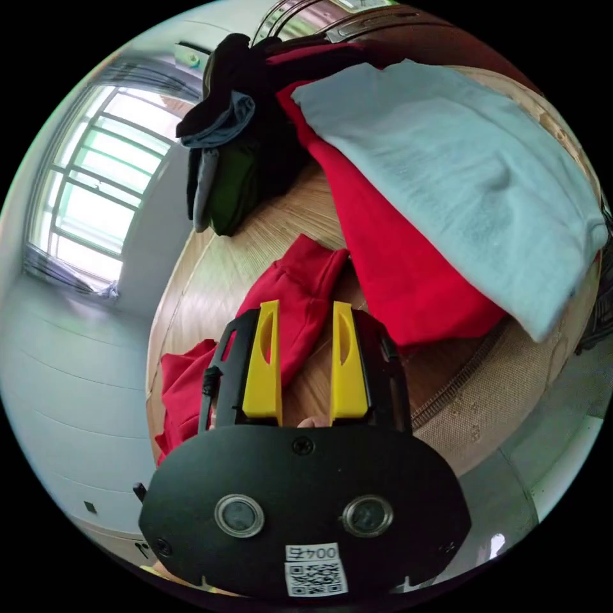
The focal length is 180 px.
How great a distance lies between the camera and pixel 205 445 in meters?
0.042

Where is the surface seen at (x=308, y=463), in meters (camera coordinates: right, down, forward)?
(0.000, 0.044, 0.040)

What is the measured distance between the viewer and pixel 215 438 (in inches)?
1.73

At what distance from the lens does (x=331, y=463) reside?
0.040 meters

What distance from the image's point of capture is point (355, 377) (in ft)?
0.236

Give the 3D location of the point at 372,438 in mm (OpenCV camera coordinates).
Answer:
(20, 40, 45)

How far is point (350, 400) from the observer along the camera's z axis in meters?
0.064

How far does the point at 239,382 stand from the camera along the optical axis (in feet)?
0.226

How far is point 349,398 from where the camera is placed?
65mm

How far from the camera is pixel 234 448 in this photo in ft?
0.139

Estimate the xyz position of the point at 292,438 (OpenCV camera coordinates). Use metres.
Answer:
(-0.005, 0.039, 0.046)

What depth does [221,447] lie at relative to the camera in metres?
0.042
